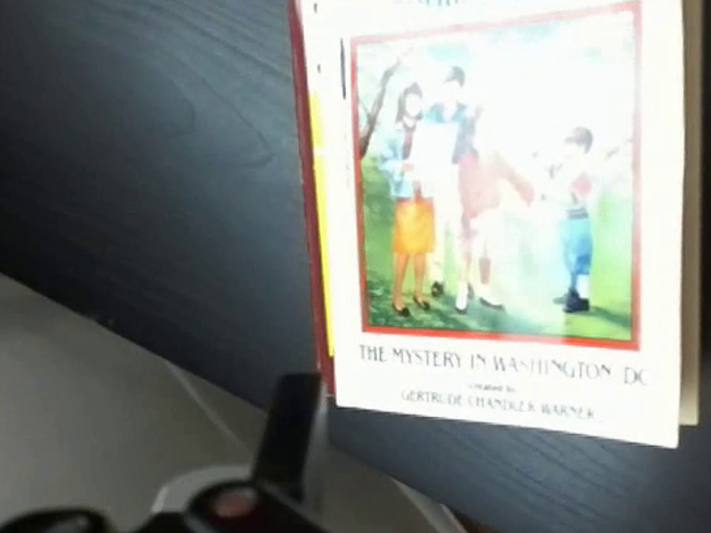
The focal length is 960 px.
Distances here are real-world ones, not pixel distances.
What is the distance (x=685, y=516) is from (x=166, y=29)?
293mm

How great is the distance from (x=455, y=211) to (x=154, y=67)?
14.9 centimetres

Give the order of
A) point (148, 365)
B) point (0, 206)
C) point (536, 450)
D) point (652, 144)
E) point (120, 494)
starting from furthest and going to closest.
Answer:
point (148, 365) > point (120, 494) > point (0, 206) > point (536, 450) > point (652, 144)

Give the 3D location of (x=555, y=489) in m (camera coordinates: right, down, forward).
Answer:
(0.081, 0.091, 0.382)

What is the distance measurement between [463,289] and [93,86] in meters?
0.190

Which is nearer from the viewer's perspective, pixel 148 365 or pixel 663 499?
pixel 663 499

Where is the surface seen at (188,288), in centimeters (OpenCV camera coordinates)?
(-7.4, 1.0, 42.8)

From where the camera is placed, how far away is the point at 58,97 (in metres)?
0.439

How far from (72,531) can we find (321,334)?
298mm

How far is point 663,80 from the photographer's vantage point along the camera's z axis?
339mm

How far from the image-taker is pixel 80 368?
2.217 feet

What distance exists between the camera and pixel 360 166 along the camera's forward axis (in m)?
0.381

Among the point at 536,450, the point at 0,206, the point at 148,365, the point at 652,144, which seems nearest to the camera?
the point at 652,144

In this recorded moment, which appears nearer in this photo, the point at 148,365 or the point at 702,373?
the point at 702,373

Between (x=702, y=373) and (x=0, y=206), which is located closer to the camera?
(x=702, y=373)

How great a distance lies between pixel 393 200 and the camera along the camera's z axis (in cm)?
37.8

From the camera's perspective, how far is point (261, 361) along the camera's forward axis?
1.379 feet

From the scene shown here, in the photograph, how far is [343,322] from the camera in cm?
39.4

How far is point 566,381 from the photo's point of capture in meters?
0.361

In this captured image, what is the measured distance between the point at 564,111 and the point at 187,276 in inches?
7.11

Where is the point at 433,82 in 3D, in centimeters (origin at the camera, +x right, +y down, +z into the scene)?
(3.0, -7.0, 36.5)

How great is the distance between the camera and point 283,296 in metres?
0.413

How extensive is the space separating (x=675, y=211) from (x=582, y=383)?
0.238 feet
